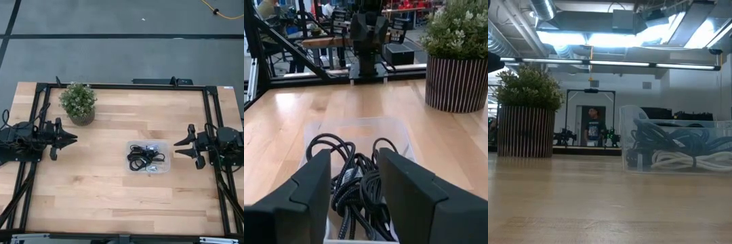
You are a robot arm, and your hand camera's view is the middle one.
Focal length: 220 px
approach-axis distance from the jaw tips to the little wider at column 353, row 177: 12.5 centimeters.
